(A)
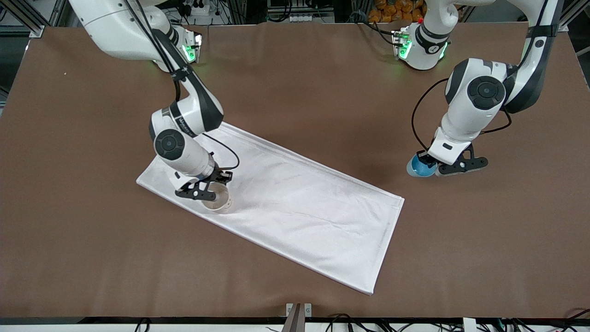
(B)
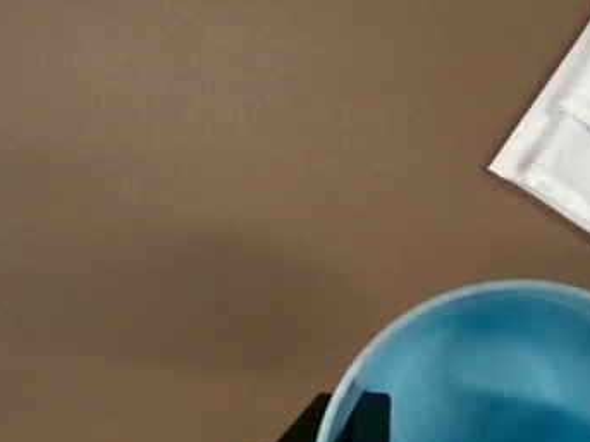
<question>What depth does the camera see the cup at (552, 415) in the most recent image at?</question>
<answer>About 7.3 inches from the camera.</answer>
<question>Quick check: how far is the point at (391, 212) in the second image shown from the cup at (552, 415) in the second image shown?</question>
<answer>My estimate is 6.2 inches.</answer>
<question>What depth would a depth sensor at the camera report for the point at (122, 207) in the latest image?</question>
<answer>Somewhere near 14.1 inches.</answer>
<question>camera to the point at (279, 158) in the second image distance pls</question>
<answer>13.3 inches or so.</answer>
